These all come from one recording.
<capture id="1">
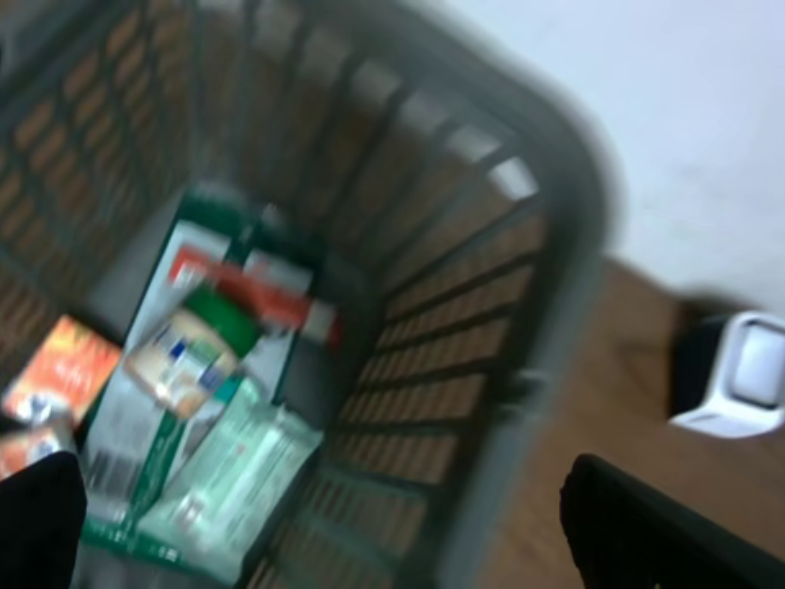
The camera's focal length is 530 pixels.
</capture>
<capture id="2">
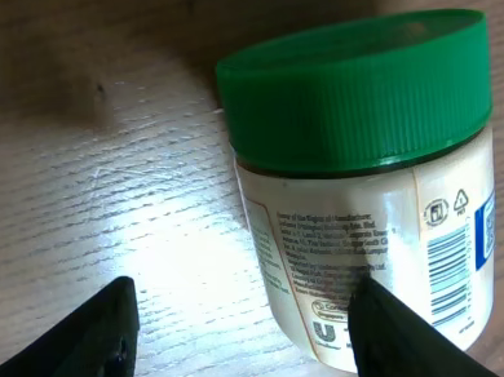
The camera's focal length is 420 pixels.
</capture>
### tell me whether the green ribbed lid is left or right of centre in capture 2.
Right

